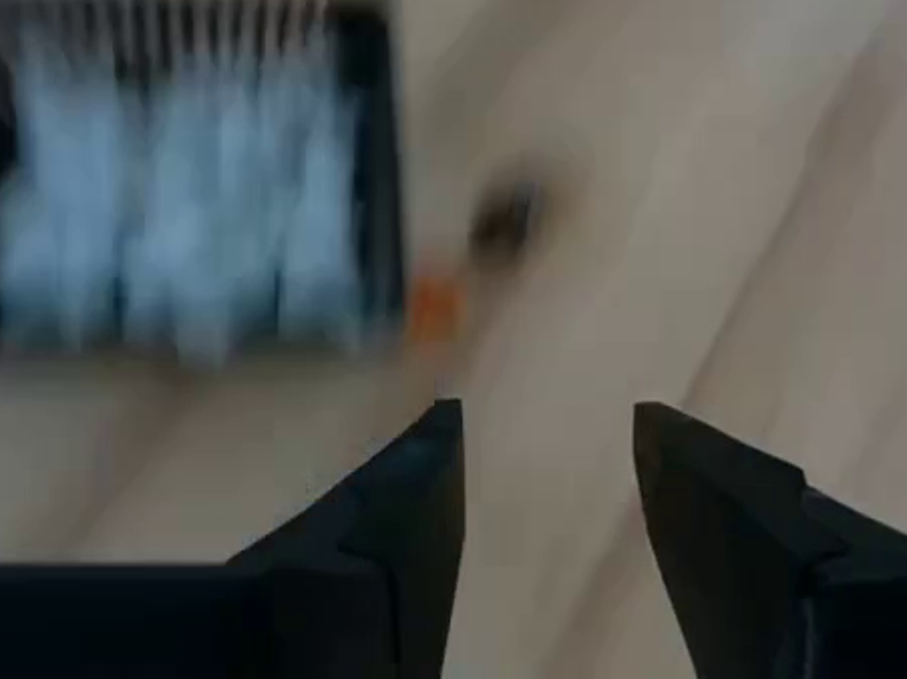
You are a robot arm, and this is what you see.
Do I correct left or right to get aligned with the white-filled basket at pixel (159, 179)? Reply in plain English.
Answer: Left, as far as I can tell.
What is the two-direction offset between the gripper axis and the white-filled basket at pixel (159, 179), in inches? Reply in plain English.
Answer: It's 4.9 inches left and 1.1 inches up.
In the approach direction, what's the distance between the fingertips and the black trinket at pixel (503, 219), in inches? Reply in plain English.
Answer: Approximately 5.6 inches.
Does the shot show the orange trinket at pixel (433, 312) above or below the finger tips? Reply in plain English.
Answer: The orange trinket at pixel (433, 312) appears above the finger tips in the shot.
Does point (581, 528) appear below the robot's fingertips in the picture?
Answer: Yes.
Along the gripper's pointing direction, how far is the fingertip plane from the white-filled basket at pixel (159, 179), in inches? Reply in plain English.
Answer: Close to 4.7 inches.
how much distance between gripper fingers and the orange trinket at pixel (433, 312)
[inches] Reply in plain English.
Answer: About 4.9 inches.
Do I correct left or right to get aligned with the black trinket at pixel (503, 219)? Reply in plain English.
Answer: Left.
